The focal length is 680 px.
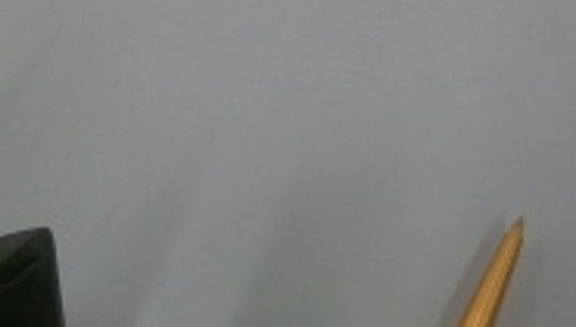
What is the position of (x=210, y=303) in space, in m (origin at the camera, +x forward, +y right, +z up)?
(0.165, -0.019, -0.035)

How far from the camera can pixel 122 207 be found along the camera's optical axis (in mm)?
176

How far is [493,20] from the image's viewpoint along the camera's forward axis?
0.624ft

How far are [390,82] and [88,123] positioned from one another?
0.08 meters

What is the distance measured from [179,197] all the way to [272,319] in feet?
0.13

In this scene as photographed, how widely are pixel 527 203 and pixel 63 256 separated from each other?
0.12 metres

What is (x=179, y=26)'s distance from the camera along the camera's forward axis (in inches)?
7.66

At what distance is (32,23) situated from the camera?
0.20 meters

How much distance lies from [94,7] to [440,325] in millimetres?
130

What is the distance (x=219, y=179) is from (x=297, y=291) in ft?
0.12

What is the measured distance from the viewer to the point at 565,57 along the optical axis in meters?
0.18

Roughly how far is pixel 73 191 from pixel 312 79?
70 millimetres

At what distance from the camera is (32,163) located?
181 mm

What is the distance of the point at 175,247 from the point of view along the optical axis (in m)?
0.17

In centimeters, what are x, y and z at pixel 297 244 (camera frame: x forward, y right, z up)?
(17.0, 0.2, -2.1)

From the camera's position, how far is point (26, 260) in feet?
0.27

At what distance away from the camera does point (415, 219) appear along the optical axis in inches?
6.71

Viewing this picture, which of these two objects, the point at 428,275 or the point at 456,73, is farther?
the point at 456,73

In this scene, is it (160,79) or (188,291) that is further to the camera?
(160,79)

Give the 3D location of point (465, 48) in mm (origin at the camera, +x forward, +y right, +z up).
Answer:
(187, 49, 32)
